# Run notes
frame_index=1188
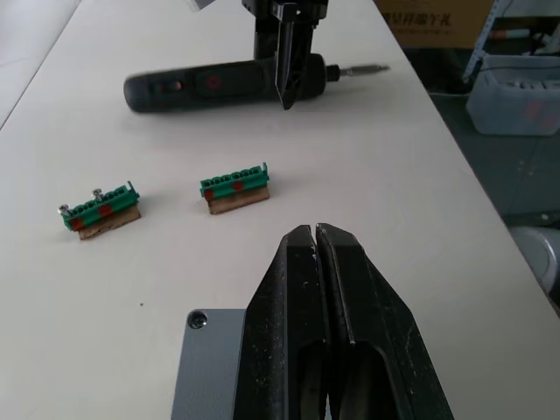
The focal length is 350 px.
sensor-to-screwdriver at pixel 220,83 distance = 29.5 cm
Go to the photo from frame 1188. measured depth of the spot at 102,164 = 28.2 cm
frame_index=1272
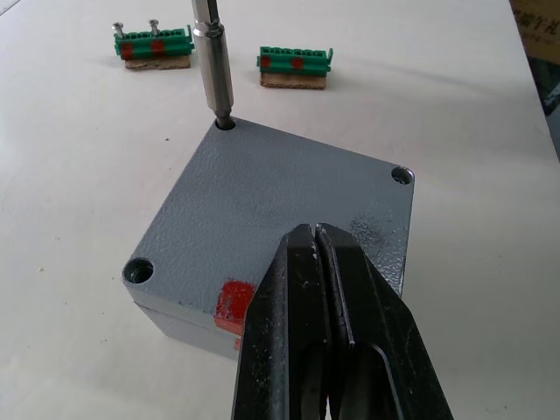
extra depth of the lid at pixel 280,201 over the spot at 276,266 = 3.5 cm
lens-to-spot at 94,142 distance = 19.7 cm
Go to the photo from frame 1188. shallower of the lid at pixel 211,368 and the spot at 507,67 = the lid at pixel 211,368
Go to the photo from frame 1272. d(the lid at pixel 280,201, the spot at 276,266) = 3.8 cm
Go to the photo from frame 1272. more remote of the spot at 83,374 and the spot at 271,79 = the spot at 271,79
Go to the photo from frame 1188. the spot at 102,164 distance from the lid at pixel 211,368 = 21.5 cm
